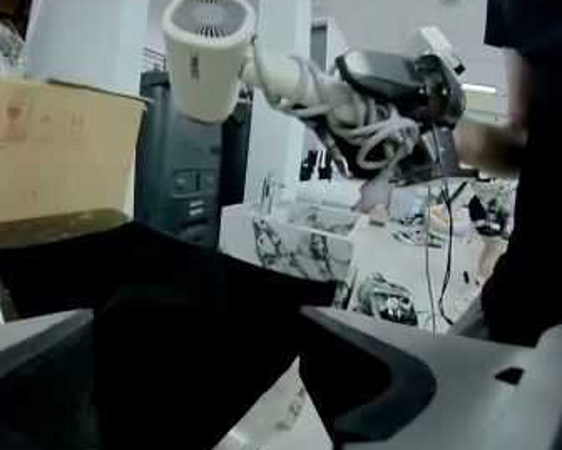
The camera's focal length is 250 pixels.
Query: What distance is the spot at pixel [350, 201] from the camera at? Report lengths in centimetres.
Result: 168.6
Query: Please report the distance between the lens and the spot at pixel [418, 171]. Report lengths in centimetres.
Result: 24.5
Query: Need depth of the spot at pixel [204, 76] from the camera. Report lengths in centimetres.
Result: 17.1
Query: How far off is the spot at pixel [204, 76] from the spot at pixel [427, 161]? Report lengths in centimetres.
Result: 21.3
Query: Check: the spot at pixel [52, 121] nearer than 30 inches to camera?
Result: yes
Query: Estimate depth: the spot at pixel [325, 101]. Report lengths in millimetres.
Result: 200
